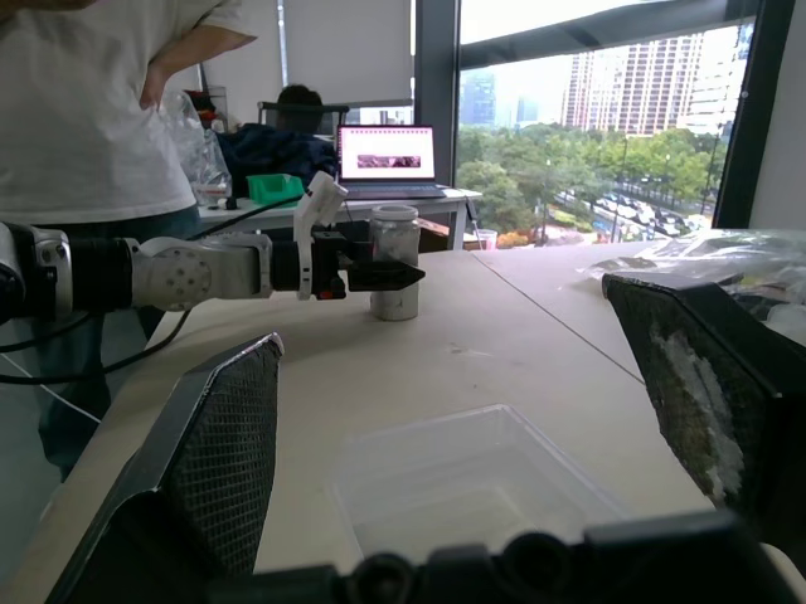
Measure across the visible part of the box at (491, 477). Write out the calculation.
Real size ≈ 13.6 cm
Edges: (336, 498), (577, 466)
Size in pixels = √((577 - 336)² + (498 - 466)²) = 243 px
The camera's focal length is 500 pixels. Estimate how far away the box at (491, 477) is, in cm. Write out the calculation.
Depth = focal length · real size / size in pixels = 500 · 13.6 / 243 = 28.0 cm
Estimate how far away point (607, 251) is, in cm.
79.1
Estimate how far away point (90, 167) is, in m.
1.024
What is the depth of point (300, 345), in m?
0.431
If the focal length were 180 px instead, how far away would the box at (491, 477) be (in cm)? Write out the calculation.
Depth = focal length · real size / size in pixels = 180 · 13.6 / 243 = 10.1 cm
